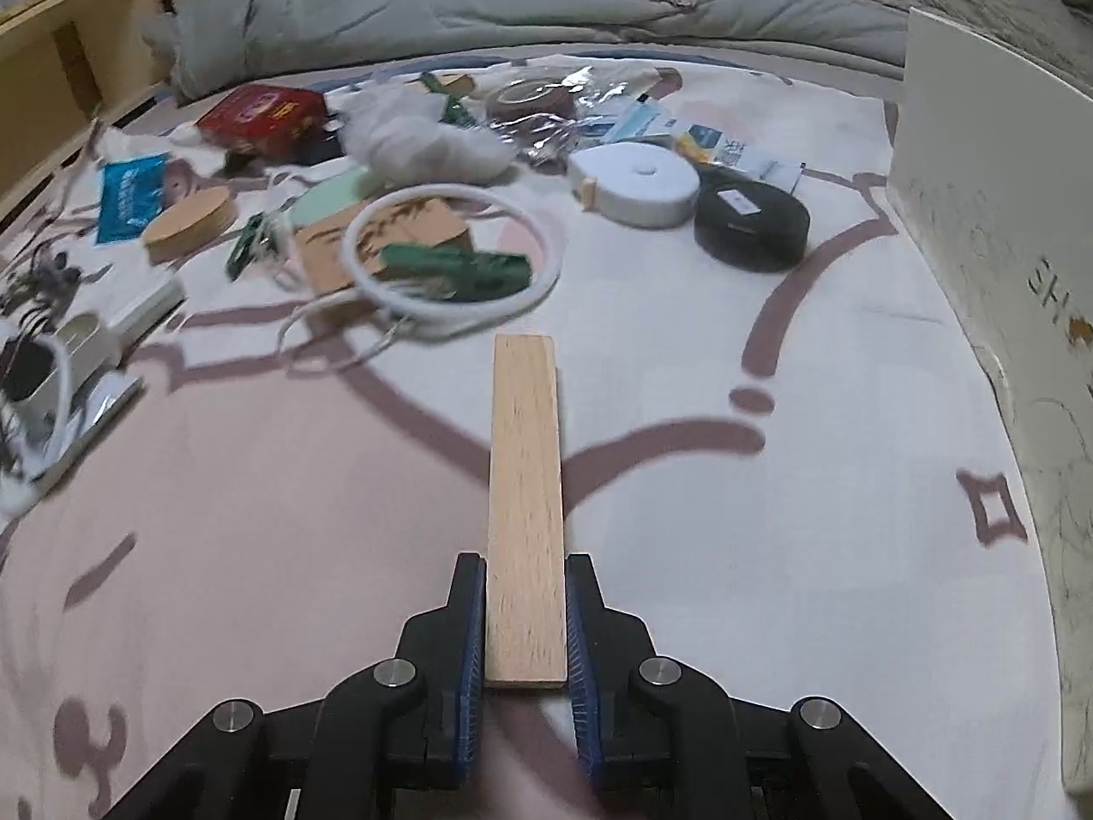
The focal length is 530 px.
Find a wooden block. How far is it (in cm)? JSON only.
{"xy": [525, 553], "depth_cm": 11.2}
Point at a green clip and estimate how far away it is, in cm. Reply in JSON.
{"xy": [473, 274], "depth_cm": 17.4}
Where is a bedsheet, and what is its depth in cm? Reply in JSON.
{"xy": [783, 453], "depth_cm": 13.1}
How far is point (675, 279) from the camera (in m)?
0.183
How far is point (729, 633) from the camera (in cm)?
10.4
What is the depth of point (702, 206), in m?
0.191
